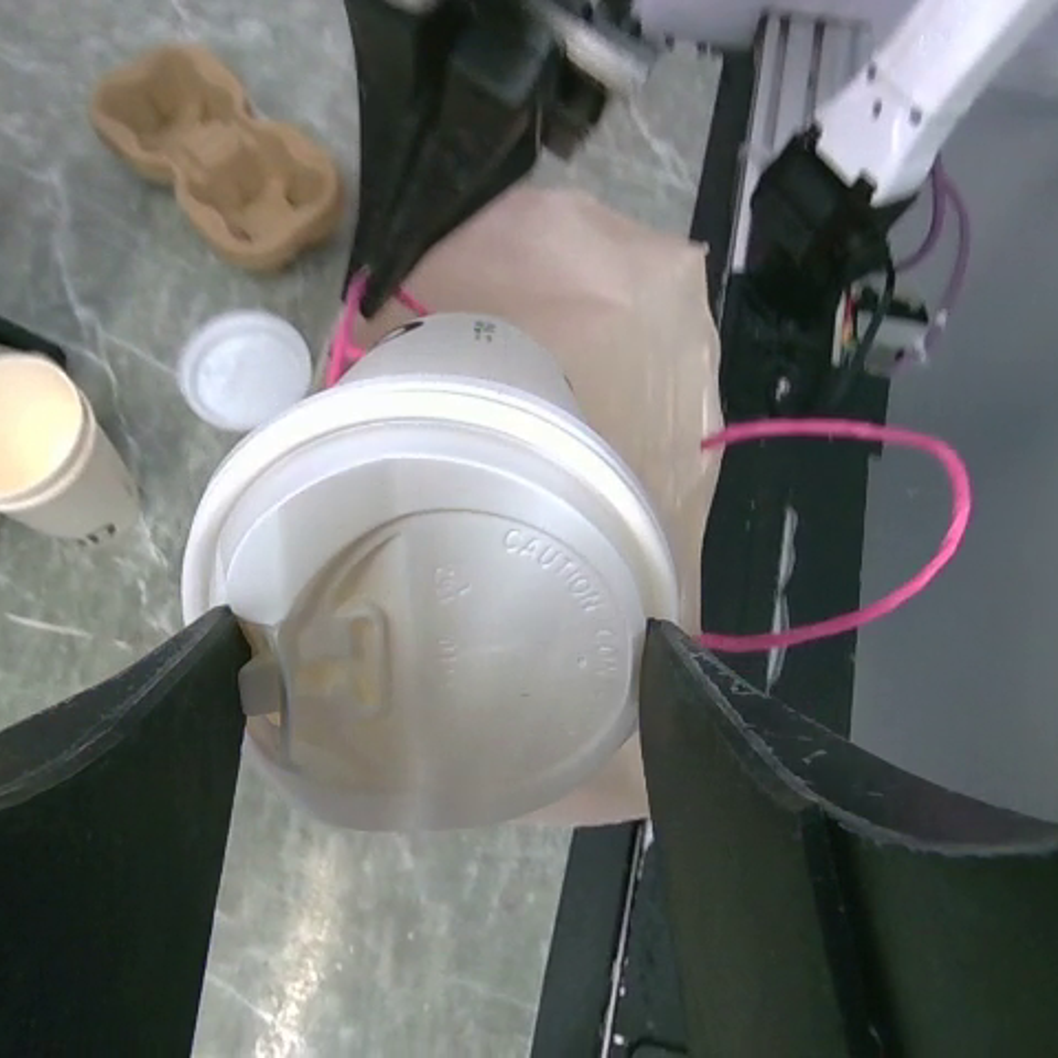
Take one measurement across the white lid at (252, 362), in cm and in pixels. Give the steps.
Physical size: about 9.2 cm
Opposite edges: (188, 403), (298, 333)
Size in the image = sqrt((298 - 188)^2 + (403 - 333)^2) = 130 px
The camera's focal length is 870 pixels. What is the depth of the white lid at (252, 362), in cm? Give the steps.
Depth = focal length * physical size / size in the image = 870 * 9.2 / 130 = 61.6 cm
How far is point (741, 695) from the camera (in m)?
0.106
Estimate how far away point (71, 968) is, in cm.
7.9
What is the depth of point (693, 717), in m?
0.107
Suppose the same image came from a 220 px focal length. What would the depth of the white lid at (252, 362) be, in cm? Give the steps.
Depth = focal length * physical size / size in the image = 220 * 9.2 / 130 = 15.6 cm
